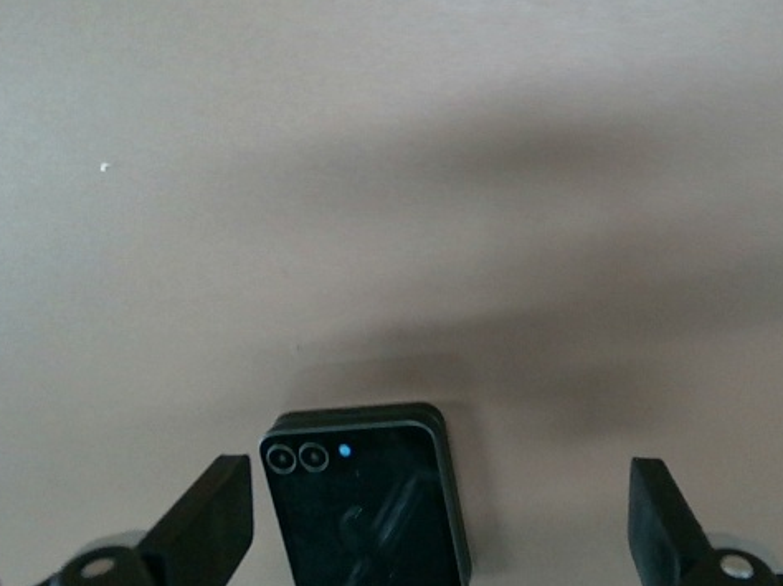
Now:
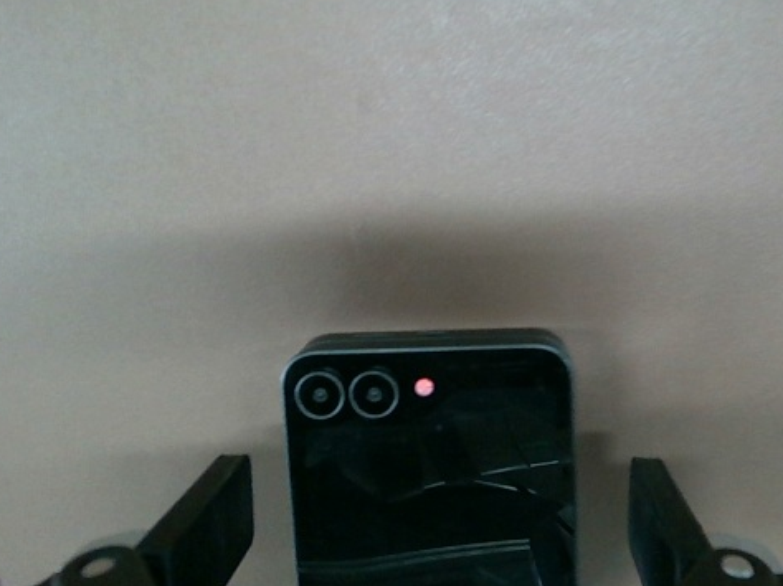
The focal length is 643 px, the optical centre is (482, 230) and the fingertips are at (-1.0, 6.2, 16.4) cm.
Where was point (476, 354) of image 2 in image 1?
[372, 430]
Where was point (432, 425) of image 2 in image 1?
[353, 472]
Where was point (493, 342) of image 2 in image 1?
[384, 420]
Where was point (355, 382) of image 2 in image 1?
[301, 450]
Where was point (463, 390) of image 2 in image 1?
[368, 451]
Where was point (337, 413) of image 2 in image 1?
[293, 469]
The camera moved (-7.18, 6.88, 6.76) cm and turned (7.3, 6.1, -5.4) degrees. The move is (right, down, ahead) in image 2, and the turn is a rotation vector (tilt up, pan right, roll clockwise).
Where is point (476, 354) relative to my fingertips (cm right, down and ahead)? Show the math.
In image 1: (372, 430)
Lens distortion: small
Corrected for the turn = (372, 430) rotated by (-7.3, -6.1, 5.4) degrees = (269, 515)
Shift in x = 269 - 476 = -207 px
Pixels from centre = 269 - 482 = -213 px
Depth = (focal length × move right - pixels from centre × move ahead) / shift = (643 × (-7.18) - (-213) × 6.76) / (-207) = (-4616.74 - (-1439.88)) / (-207) = -3176.86 / (-207) = 15.3 cm
Right of the camera = (x - centre x) × depth / focal length = (476 - 482) × 15.3 / 643 = -0.1 cm
Down from the camera = (y - centre y) × depth / focal length = (354 - 230) × 15.3 / 643 = 3.0 cm
Offset = (right, down, depth) - fingertips = (-0.1, 3.0, 15.3) - (-1.0, 6.2, 16.4) = (0.9, -3.2, -1.1) cm
Between the fingers? no
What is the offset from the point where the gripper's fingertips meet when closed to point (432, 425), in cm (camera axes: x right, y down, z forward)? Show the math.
In image 1: (353, 472)
Lens distortion: small
Corrected for the turn = (353, 472) rotated by (-7.3, -6.1, 5.4) degrees = (241, 562)
Shift in x = 241 - 432 = -191 px
Pixels from centre = 241 - 482 = -241 px
Depth = (focal length × move right - pixels from centre × move ahead) / shift = (643 × (-7.18) - (-241) × 6.76) / (-191) = (-4616.74 - (-1629.16)) / (-191) = -2987.58 / (-191) = 15.6 cm
Right of the camera = (x - centre x) × depth / focal length = (432 - 482) × 15.6 / 643 = -1.2 cm
Down from the camera = (y - centre y) × depth / focal length = (425 - 230) × 15.6 / 643 = 4.7 cm
Offset = (right, down, depth) - fingertips = (-1.2, 4.7, 15.6) - (-1.0, 6.2, 16.4) = (-0.2, -1.5, -0.8) cm
Between the fingers? maybe
